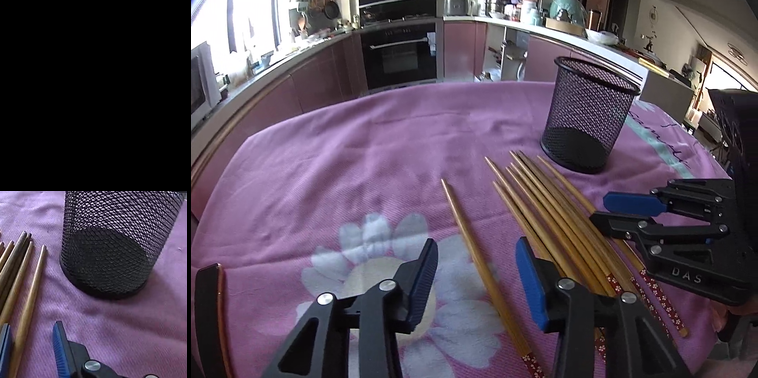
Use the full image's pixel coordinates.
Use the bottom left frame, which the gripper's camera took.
How much more remote from the camera is the spot at (105, 294) than the spot at (3, 334)?
A. 5.2 cm B. 8.9 cm
Answer:
A. 5.2 cm
Depth difference? the spot at (11, 245) vs. the spot at (110, 201).
A. 11.3 cm B. 19.2 cm C. 6.6 cm D. 32.7 cm
Answer:
C. 6.6 cm
farther from camera: the outermost chopstick @ (34, 283) than the spot at (157, 203)?
A. No B. Yes
Answer:
B. Yes
Estimate depth: the spot at (92, 347).
A. 12.5 cm B. 7.9 cm C. 19.7 cm
Answer:
A. 12.5 cm
